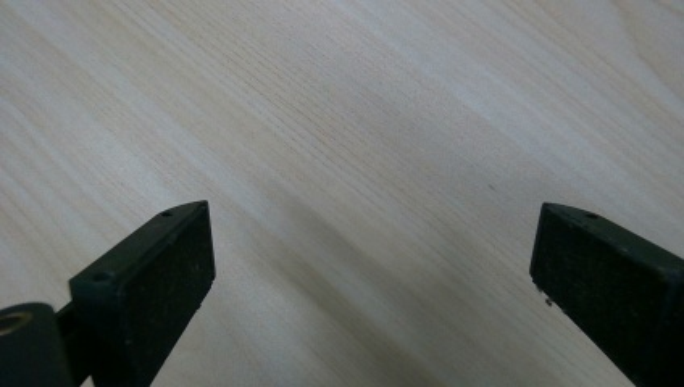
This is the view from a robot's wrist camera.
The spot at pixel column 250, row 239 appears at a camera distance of 128 mm.
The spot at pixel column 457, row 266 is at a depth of 121 mm.
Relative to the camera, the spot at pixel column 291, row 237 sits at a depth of 127 mm.
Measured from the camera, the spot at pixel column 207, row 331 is 126 mm away.
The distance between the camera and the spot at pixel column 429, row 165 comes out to 125 mm.
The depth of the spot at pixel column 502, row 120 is 125 mm.
